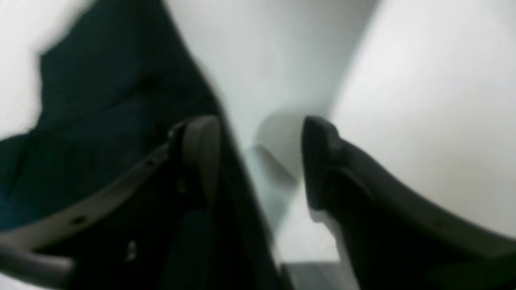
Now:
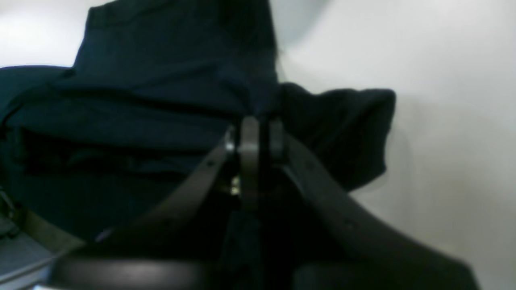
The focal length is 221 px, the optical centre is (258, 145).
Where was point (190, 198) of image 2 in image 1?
on the gripper
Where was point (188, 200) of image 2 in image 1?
on the gripper
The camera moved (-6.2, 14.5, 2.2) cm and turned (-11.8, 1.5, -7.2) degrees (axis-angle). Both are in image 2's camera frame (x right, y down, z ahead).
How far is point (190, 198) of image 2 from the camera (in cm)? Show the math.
Same point in image 1: it moves with the camera, so can't triangulate
Depth ~ 6.8 cm
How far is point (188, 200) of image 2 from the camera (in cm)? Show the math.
Same point in image 1: it moves with the camera, so can't triangulate
Depth ~ 6.6 cm
